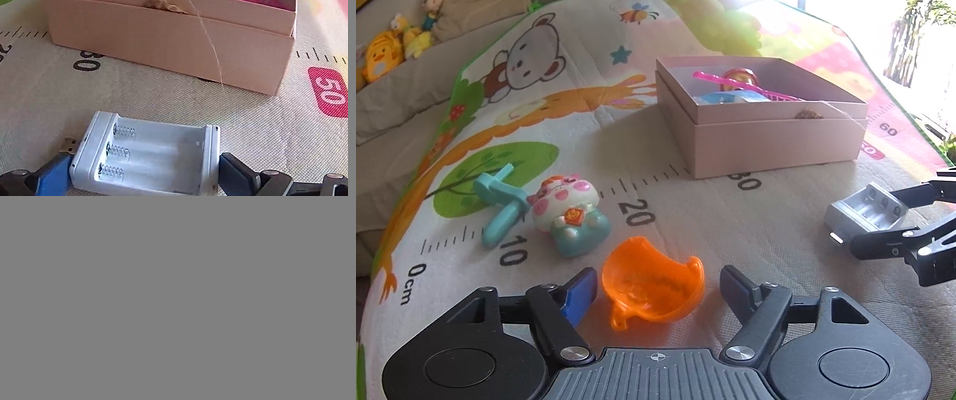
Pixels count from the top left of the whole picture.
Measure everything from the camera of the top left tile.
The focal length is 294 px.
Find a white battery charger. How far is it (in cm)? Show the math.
Pixel: (148, 161)
Opposite edges: (76, 149), (218, 170)
Span in the image = √((218 − 76)² + (170 − 149)²) = 144 px
Actual span ≈ 6.7 cm
Depth = focal length × actual span / span in the image = 294 × 6.7 / 144 = 13.7 cm
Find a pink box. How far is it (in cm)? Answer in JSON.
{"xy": [172, 26], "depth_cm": 20.0}
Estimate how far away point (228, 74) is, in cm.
20.7
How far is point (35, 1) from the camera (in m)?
0.344
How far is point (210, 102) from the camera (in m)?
0.204
